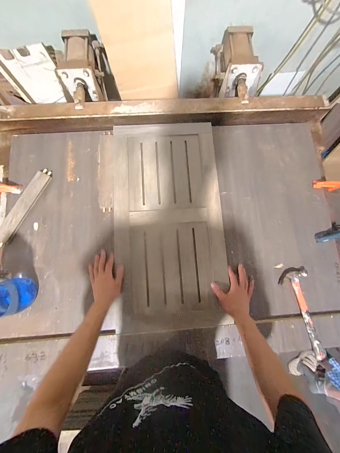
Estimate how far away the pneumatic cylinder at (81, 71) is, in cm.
70.4
